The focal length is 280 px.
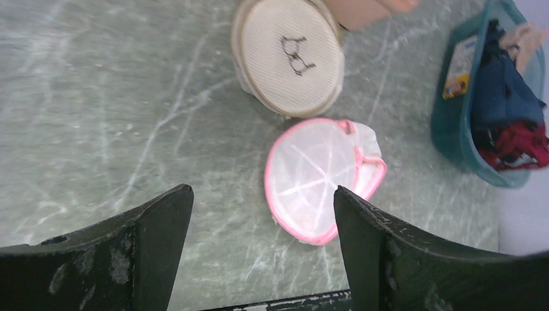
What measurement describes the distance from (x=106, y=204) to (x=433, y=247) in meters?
0.316

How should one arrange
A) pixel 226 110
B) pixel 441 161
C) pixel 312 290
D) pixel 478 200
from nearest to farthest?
pixel 226 110, pixel 312 290, pixel 441 161, pixel 478 200

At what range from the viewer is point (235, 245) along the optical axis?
1.178ft

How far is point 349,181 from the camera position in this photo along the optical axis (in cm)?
38.6

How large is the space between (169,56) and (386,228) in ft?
1.067

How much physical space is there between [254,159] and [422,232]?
0.300m

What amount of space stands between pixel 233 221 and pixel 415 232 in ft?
0.972

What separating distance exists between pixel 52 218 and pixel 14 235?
0.101 feet

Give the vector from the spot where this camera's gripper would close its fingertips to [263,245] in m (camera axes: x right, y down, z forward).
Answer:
(-0.008, 0.101, 0.227)

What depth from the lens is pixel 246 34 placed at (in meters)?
0.339

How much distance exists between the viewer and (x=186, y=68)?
341mm

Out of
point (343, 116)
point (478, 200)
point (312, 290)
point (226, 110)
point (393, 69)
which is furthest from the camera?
point (478, 200)

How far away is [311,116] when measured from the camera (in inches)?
15.28

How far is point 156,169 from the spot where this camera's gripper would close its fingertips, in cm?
21.4

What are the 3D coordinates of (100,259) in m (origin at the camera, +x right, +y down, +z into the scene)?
(-0.044, 0.026, 0.070)

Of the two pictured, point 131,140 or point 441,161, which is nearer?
point 131,140

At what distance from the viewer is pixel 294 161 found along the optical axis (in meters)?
0.345

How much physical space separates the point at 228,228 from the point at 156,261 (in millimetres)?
257

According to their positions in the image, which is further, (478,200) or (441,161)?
(478,200)

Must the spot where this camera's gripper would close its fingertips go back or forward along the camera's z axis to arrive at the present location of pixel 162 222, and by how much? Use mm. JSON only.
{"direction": "back", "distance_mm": 40}

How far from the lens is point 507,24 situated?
57.9cm

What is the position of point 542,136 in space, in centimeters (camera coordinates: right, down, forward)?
(48.9, -3.8, 50.3)

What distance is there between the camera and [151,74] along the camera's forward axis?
0.322 metres

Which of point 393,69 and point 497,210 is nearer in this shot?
point 393,69

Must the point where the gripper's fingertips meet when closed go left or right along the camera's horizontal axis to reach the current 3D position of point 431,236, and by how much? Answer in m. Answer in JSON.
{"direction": "right", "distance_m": 0.053}

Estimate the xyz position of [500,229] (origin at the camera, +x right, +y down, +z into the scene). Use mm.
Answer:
(564, 179, 688)

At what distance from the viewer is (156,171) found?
0.320 m
